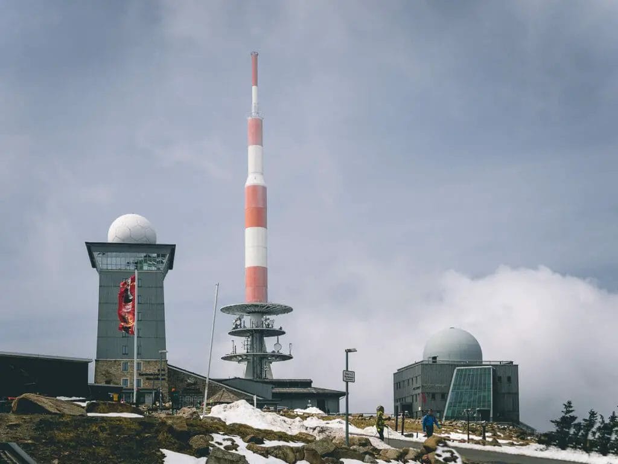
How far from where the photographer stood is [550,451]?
40750mm

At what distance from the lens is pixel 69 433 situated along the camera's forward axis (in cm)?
2922

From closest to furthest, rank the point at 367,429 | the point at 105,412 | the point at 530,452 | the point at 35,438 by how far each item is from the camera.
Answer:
the point at 35,438, the point at 105,412, the point at 530,452, the point at 367,429

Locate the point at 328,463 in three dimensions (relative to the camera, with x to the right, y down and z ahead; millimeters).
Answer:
(701, 8531, 30438)

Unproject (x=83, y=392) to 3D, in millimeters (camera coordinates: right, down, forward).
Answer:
(-11763, 8362, 43094)

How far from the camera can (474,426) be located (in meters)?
68.4

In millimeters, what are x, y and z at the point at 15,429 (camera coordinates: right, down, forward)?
(-10195, 6877, 28734)

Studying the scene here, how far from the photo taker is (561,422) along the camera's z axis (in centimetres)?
4422

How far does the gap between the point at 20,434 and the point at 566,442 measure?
26648 millimetres

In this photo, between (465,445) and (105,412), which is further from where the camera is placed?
(465,445)

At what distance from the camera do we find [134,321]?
54.9 m

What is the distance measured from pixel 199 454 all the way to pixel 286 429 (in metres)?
17.6

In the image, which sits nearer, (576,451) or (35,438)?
(35,438)

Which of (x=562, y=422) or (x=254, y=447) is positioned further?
(x=562, y=422)

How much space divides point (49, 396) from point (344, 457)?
55.3ft

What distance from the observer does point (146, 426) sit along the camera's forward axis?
103 feet

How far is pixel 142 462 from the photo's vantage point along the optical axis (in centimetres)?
2766

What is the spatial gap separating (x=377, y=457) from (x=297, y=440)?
13.6ft

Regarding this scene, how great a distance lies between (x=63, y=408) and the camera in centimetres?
3238

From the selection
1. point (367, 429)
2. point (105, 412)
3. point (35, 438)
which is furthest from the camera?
point (367, 429)

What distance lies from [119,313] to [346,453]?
1101 inches

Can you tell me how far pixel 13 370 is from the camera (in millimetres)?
39938

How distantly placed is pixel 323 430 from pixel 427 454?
14.1m
